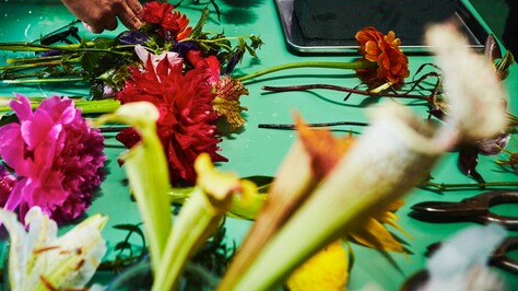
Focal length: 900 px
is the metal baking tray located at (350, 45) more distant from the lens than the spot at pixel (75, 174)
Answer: Yep.
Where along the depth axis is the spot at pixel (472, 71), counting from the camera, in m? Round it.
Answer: 0.68 m.
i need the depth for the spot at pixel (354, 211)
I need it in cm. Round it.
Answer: 71 cm.
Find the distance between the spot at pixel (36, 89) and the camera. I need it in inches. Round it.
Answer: 45 in.
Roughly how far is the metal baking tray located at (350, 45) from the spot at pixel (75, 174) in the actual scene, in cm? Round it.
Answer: 44 cm.
